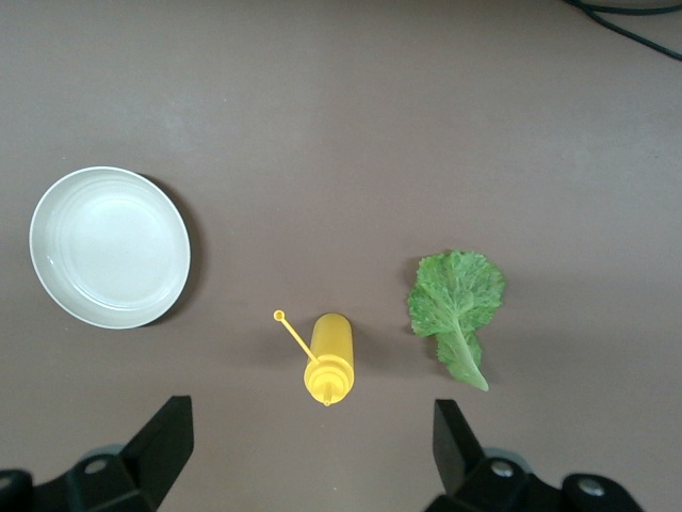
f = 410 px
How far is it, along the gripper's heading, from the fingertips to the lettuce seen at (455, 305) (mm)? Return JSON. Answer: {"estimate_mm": 327}
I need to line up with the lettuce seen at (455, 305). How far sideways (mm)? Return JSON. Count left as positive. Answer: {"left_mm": -148}
